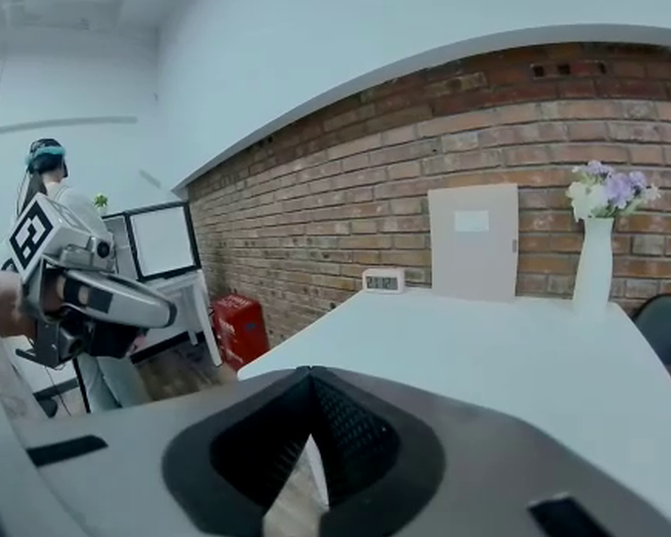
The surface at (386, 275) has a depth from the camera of 0.78 metres.
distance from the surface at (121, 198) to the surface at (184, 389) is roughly 1.69 metres
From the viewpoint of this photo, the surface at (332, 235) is 0.99 metres away.
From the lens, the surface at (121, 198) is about 1.49 metres away.
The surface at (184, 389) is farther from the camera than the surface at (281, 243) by 0.21 metres.
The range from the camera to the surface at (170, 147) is 1.53 metres.
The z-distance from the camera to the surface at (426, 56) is 0.48 metres.
